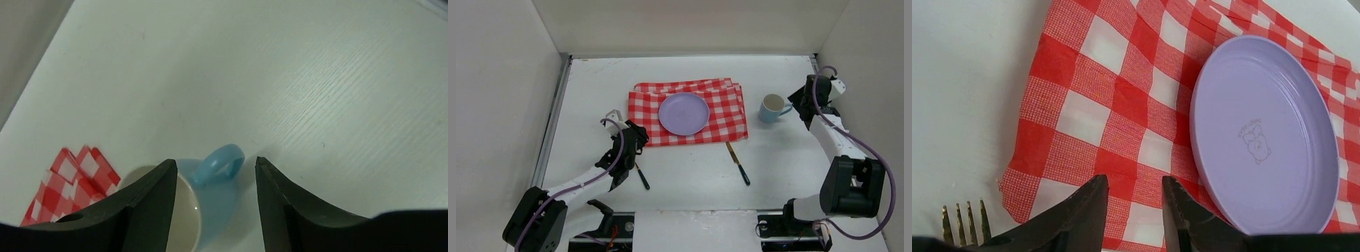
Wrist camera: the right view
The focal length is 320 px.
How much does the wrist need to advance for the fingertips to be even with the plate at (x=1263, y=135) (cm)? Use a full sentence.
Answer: Projected onto the approach axis, the distance from the fingertips to the plate at (x=1263, y=135) comes to 12.7 cm.
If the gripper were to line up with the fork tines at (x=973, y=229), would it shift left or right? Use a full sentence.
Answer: To reach the fork tines at (x=973, y=229), the hand has to go left.
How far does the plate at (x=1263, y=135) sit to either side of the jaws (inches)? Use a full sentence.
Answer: Measured sideways from the fingers, the position of the plate at (x=1263, y=135) is 4.6 in right.
